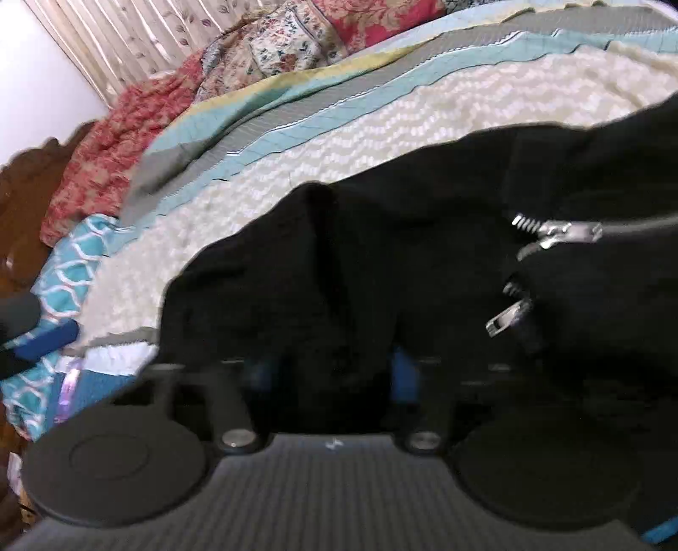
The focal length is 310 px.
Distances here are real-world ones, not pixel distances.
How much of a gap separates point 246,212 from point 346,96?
0.819 feet

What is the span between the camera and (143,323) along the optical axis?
31.2 cm

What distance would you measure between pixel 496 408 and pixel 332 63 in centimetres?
65.1

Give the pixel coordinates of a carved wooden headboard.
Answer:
(21, 204)

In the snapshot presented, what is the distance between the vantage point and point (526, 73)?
224 mm

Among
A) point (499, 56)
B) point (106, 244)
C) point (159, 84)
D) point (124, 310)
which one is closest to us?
point (499, 56)

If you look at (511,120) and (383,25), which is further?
(383,25)

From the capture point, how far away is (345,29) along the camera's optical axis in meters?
0.485

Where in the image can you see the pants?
(424, 254)

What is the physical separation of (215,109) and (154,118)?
386 millimetres

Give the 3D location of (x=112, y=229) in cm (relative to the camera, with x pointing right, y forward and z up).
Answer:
(-59.5, 70.5, 10.8)

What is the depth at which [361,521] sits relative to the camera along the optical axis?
0.036 metres

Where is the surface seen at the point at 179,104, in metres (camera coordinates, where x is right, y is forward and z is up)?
(-0.491, 0.837, 0.533)

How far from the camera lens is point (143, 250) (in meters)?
0.483

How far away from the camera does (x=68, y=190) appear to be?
2.512 ft

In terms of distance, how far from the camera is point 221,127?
0.640 meters

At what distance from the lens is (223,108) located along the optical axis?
0.628 metres

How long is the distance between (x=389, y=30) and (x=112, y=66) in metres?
1.434

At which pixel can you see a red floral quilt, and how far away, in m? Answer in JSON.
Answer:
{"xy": [127, 127], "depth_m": 0.838}

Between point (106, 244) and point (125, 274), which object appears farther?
point (106, 244)
